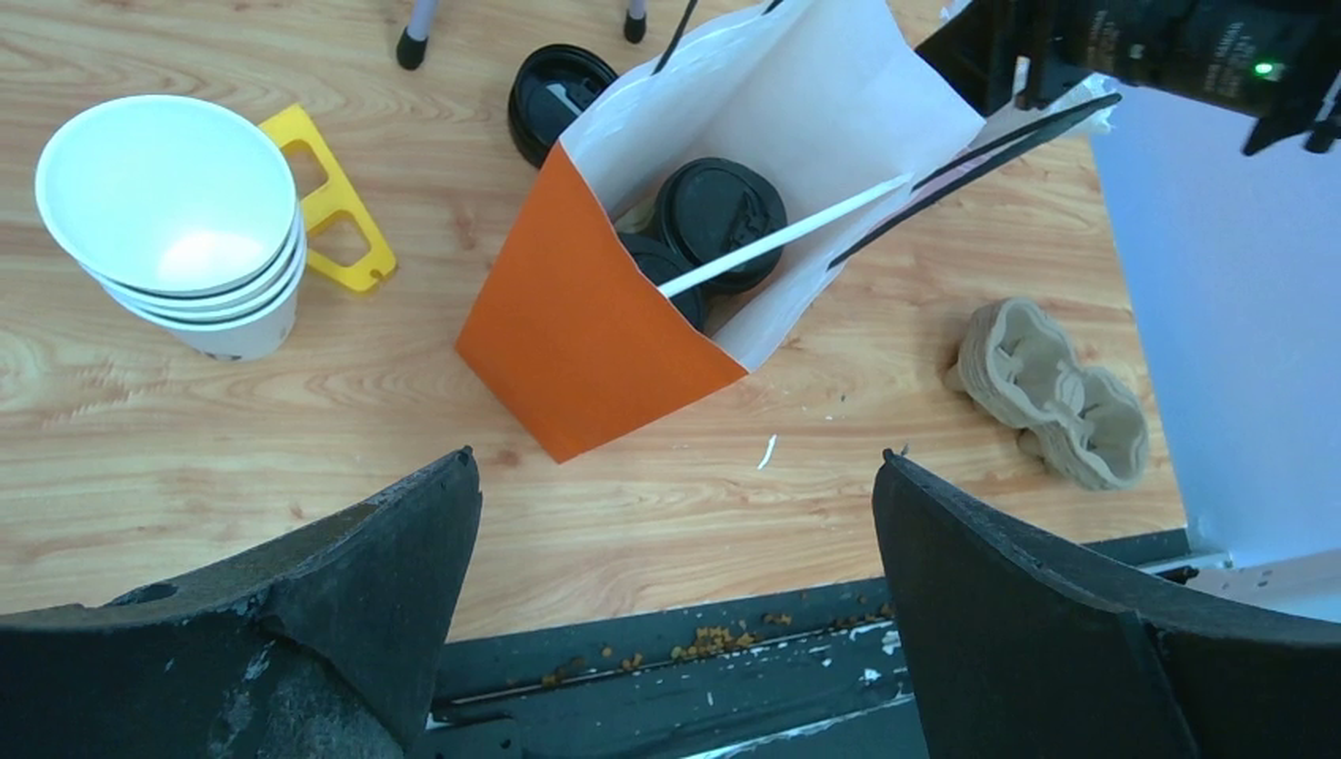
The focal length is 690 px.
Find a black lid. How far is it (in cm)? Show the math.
Location: (565, 78)
Edges: (512, 135), (587, 50)
Size in pixels = sqrt((587 - 512)**2 + (135 - 50)**2) = 113 px
Actual size ~ 8.8 cm
Distance = focal length * actual size / size in pixels = 690 * 8.8 / 113 = 53.7 cm
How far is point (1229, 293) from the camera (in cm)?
77.5
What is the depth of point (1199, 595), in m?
0.077
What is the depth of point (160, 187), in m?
0.324
